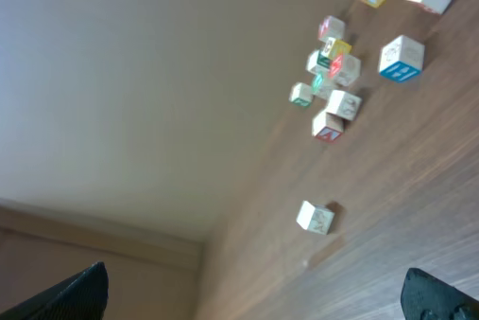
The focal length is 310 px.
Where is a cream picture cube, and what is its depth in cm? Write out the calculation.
Position in the image: (316, 217)
Edges: (298, 212), (329, 223)
Size in the image = √((329 - 298)² + (223 - 212)²) = 33 px
Physical size ≈ 4.1 cm
Depth = focal length · physical size / size in the image = 310 · 4.1 / 33 = 38.5 cm
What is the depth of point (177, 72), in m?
0.624
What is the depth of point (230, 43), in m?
0.574
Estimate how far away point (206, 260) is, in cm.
101.9
